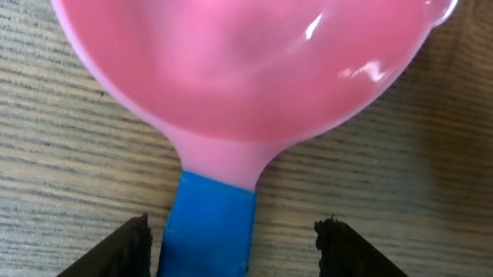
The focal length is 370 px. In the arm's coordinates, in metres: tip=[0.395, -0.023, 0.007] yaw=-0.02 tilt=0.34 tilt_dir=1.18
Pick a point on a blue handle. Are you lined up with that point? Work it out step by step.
Blue handle: at (208, 234)
Going straight down, the gripper lands at: (239, 240)
Gap right in the picture ≈ -0.008 m
Gap up in the picture ≈ 0.007 m
Picture right, in the arm's axes = (cos(yaw), sin(yaw)) = (cos(-0.02), sin(-0.02)) = (1.000, -0.020)
Picture up, in the arm's axes = (-sin(yaw), cos(yaw)) = (0.020, 1.000)
Move = gap right × picture right + gap up × picture up = -0.008 × (1.000, -0.020) + 0.007 × (0.020, 1.000) = (-0.008, 0.007) m
New position = tip + move = (0.395, -0.023) + (-0.008, 0.007) = (0.387, -0.016) m
Distance to move = √((-0.008)² + 0.007²) = 0.011 m
Lined up (within 0.02 m)? 0.011 < 0.02, so yes
